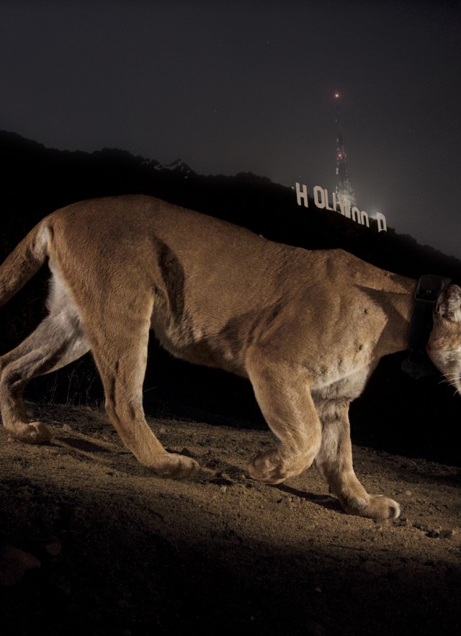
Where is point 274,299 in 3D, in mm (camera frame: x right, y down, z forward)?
(289, -120, 4020)

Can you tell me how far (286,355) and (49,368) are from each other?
5.92 ft

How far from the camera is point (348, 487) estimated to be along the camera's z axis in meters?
3.94

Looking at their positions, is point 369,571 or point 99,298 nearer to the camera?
point 369,571

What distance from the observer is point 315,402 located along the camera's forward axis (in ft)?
13.5

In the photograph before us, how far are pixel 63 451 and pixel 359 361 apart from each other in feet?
6.70

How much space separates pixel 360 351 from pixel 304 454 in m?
0.73

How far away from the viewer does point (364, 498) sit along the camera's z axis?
3.92 metres

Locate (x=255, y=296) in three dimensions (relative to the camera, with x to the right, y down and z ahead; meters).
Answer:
(0.17, -0.14, 4.05)

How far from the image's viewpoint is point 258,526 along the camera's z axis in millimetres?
3141

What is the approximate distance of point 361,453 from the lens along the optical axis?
6.07 m

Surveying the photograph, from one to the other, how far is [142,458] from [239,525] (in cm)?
86

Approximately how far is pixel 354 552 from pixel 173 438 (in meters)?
2.52

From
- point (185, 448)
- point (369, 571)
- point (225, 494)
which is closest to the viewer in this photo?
point (369, 571)

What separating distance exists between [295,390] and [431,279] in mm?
1016

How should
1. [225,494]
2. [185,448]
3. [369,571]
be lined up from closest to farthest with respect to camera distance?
[369,571] < [225,494] < [185,448]

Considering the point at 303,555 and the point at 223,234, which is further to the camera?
the point at 223,234

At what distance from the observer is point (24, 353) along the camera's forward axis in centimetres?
434

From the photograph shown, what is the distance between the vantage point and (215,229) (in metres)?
4.17

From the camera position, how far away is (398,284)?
3.89 m

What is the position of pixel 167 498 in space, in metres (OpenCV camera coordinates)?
(-0.33, 0.95, 3.17)

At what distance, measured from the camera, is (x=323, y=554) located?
9.36 feet

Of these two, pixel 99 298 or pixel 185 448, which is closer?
pixel 99 298
